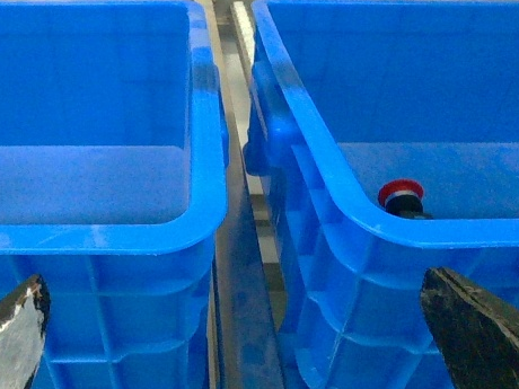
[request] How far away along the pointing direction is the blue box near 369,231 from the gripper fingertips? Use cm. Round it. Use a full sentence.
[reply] The approach-axis offset between the TCP and the blue box near 369,231 is 6 centimetres.
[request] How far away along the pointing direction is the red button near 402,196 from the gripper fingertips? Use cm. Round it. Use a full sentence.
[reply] The approach-axis offset between the TCP and the red button near 402,196 is 26 centimetres.
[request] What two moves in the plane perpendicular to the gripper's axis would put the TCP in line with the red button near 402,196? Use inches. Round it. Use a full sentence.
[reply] The sideways and vertical offset from the gripper's axis to the red button near 402,196 is 7 inches to the right and 5 inches down.
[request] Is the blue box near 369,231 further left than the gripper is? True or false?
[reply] False
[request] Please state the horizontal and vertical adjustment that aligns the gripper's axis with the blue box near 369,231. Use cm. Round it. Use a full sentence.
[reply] To center the blue box near 369,231 on the tool axis, the gripper moves 5 centimetres to the right and 3 centimetres down.
